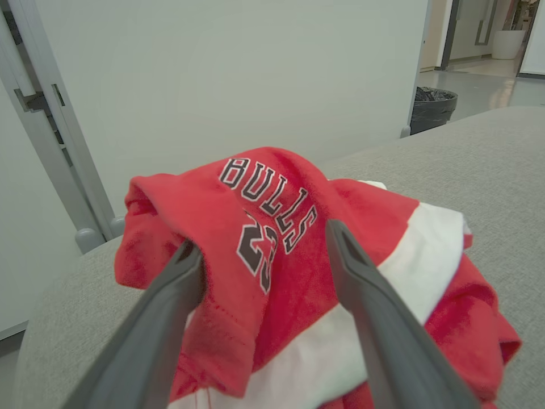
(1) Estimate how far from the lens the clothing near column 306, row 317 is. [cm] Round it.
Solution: 10 cm
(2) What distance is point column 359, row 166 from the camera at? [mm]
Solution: 398 mm
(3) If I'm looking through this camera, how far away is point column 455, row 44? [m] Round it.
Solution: 3.25 m
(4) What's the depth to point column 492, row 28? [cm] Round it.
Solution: 343 cm
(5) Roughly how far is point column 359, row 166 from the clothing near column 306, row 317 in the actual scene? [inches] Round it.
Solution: 13 in
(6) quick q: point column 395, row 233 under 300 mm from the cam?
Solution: yes
